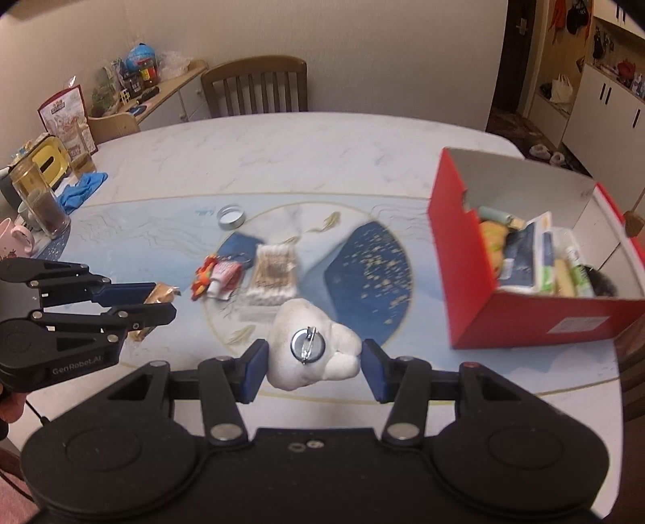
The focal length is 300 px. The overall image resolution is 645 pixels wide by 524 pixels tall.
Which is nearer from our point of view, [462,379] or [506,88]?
[462,379]

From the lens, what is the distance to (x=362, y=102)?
3.866 feet

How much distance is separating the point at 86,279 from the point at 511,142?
2.873 m

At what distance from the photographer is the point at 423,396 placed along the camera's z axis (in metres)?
0.071

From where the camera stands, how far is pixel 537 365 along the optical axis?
0.847 feet

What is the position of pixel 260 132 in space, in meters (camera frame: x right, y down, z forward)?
(-0.120, -0.305, 0.579)

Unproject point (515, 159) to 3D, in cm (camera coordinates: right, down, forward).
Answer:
(25.9, -15.1, 30.8)

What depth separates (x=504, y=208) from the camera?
1.217 ft

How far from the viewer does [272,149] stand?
52.9cm

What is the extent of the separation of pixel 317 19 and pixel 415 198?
3.361 feet

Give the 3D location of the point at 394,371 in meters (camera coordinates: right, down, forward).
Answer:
(0.027, 0.033, 0.098)

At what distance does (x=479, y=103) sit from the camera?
1083 mm

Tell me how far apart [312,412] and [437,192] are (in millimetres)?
296

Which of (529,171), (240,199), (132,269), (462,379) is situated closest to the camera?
(462,379)

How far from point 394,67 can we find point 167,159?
1025 millimetres

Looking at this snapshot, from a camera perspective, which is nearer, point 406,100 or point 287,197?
point 287,197

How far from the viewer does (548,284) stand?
9.95 inches

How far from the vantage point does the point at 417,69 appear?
1.014 m

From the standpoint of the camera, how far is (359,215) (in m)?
0.407

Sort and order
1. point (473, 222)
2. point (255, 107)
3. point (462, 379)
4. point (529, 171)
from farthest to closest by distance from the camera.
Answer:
point (255, 107)
point (529, 171)
point (473, 222)
point (462, 379)

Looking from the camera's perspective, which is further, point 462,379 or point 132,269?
point 132,269

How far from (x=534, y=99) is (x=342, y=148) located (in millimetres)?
2974

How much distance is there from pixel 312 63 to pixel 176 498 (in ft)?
4.501
